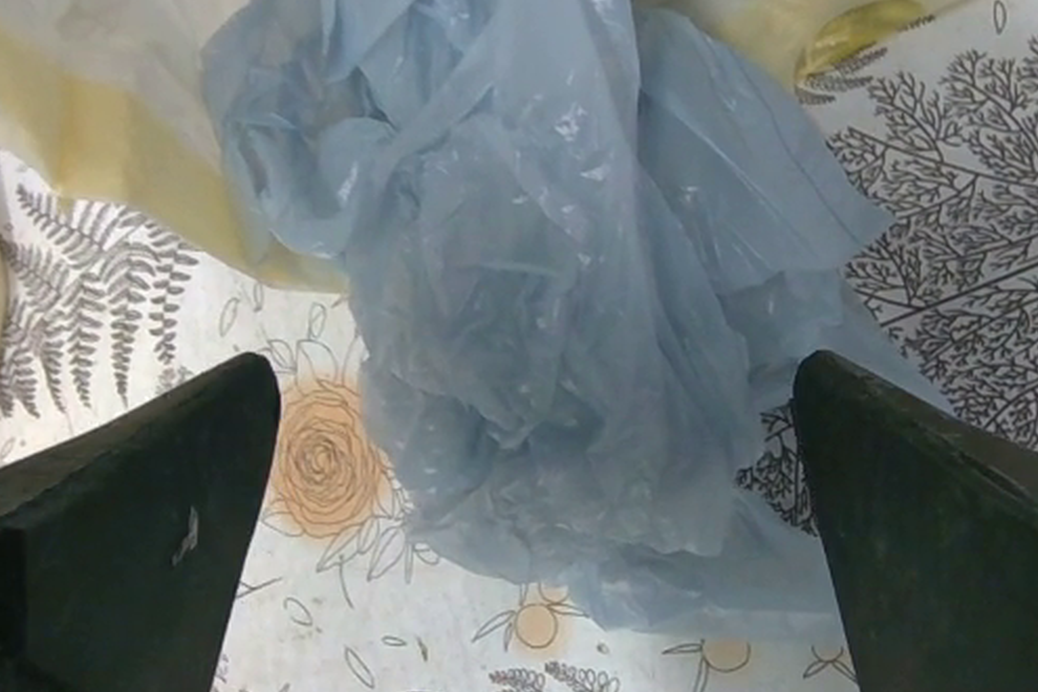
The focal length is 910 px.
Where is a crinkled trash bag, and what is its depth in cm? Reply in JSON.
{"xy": [571, 193], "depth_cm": 14.4}
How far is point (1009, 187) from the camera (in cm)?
19.4
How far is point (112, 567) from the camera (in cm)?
9.3
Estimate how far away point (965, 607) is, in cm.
9.0
